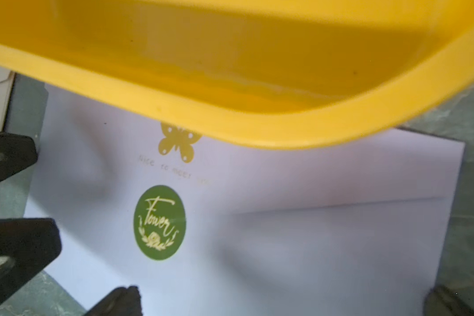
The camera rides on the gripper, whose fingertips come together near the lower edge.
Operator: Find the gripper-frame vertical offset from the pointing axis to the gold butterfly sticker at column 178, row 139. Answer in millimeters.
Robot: Move 22 mm up.
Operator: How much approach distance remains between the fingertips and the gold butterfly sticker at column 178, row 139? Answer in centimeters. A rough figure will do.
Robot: 6 cm or so.
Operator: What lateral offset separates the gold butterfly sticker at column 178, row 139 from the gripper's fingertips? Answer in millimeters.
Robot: 50 mm to the left or so.
